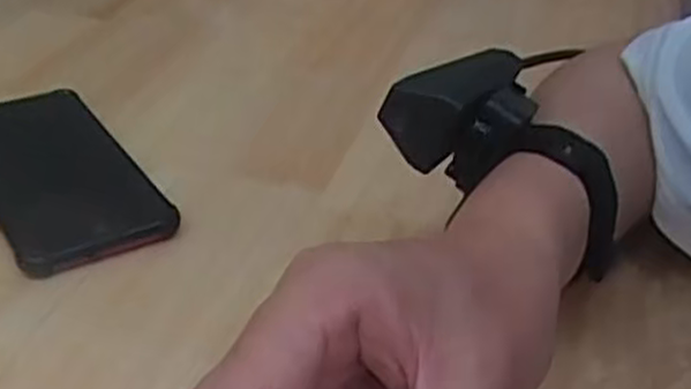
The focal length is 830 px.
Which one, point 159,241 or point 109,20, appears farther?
point 109,20

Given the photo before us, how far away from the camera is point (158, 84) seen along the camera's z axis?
1.850 ft

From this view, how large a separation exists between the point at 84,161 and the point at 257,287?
13.7 centimetres

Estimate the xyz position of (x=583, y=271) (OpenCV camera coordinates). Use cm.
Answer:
(9.0, 2.9, 32.0)

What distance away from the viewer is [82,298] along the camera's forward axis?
36.2 centimetres

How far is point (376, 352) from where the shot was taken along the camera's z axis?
0.189 m

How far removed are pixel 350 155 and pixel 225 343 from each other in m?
0.157

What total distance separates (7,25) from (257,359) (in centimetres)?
54.7

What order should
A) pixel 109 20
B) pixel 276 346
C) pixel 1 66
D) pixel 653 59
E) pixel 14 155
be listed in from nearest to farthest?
pixel 276 346
pixel 653 59
pixel 14 155
pixel 1 66
pixel 109 20

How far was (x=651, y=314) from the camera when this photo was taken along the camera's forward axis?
1.214ft

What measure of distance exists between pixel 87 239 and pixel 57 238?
0.54 inches

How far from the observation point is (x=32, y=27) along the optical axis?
63.5cm

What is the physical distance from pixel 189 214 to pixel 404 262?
0.234 m

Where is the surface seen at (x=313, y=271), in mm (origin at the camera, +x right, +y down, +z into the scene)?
(-7, 18, 188)

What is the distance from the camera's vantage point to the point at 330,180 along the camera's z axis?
17.90 inches

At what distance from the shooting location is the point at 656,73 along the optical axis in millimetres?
362

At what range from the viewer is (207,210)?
0.424 m

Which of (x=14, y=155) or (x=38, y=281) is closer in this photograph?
(x=38, y=281)

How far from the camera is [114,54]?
1.970ft

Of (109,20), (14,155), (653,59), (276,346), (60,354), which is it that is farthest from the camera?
(109,20)

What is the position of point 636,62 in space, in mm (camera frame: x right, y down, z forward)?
(128, -58, 376)

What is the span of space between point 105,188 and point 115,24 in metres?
0.277

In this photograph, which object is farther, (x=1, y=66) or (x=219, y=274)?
(x=1, y=66)
